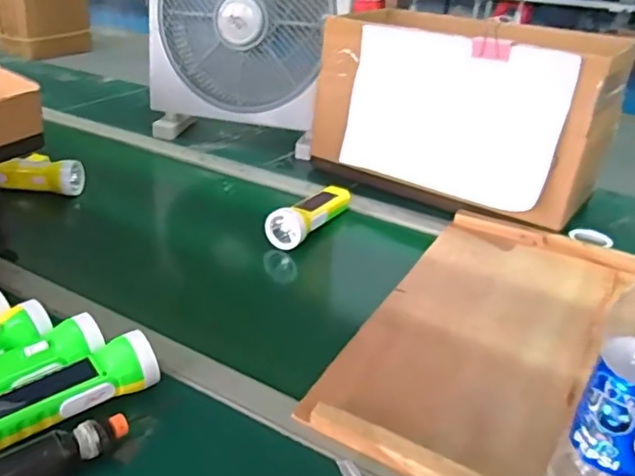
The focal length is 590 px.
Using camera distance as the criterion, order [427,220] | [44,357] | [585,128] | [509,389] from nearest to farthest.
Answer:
1. [44,357]
2. [509,389]
3. [585,128]
4. [427,220]

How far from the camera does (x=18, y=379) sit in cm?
49.5

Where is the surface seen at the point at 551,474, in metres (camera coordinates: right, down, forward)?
(0.179, 0.183, 0.483)

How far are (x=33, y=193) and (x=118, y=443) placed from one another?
1.946 feet

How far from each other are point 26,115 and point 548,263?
68.4 centimetres

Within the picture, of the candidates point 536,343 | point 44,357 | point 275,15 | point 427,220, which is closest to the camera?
point 44,357

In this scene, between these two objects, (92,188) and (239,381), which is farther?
(92,188)

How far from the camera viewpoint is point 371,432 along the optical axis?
0.497 meters

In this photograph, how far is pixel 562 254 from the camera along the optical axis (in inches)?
33.17

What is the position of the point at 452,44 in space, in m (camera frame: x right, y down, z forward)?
(0.185, -0.271, 0.855)

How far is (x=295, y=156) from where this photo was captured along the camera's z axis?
112.5 cm

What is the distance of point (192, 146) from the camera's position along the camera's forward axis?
1123mm

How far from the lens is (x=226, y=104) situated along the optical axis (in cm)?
112.7

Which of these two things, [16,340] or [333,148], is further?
[333,148]

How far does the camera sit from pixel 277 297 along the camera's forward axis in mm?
1277

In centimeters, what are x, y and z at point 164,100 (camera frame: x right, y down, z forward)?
(-30.9, -27.6, 116.1)

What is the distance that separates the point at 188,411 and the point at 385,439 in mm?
173

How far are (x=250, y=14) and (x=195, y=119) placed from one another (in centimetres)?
24.0

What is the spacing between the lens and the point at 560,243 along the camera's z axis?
0.852m

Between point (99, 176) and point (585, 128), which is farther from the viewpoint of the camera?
point (99, 176)

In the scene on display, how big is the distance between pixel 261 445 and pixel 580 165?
0.581 meters

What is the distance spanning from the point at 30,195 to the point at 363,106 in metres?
0.565

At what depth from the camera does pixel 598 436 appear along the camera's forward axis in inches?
16.70
